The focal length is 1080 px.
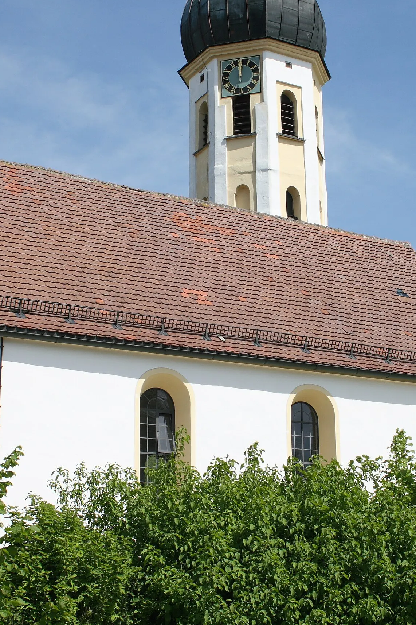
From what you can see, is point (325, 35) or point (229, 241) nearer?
point (229, 241)

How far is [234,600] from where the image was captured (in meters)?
11.6

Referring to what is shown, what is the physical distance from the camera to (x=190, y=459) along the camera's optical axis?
17.5 m

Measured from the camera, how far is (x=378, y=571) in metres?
11.7

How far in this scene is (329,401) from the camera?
1914cm

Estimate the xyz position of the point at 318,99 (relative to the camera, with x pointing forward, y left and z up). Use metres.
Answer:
(36.79, -3.79, 7.25)

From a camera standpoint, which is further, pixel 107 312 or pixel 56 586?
pixel 107 312

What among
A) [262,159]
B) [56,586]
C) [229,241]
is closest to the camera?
[56,586]

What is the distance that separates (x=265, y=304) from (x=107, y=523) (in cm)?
833

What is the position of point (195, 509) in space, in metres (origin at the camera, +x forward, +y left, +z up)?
(12.17, 0.14, -2.22)

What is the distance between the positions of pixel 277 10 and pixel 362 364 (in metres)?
19.0

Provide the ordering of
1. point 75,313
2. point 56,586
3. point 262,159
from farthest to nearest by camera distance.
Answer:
point 262,159
point 75,313
point 56,586

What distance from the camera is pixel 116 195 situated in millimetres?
21717

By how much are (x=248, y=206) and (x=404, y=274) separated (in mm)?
10210

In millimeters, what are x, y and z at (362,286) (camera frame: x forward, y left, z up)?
(22802, -3273, 556)

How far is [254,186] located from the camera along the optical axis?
3372cm

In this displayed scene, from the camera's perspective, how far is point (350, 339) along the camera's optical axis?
66.1ft

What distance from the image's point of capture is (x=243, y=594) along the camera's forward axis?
1145cm

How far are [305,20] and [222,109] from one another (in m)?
4.29

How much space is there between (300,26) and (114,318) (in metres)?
21.0

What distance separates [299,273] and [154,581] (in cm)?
1135

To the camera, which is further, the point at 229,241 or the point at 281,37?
the point at 281,37

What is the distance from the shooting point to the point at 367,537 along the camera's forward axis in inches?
470
